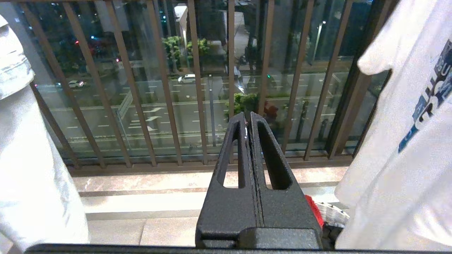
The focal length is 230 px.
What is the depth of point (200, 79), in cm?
94.4
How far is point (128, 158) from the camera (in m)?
1.189
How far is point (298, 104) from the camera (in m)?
1.033
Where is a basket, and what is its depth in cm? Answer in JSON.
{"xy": [334, 216], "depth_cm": 86.0}
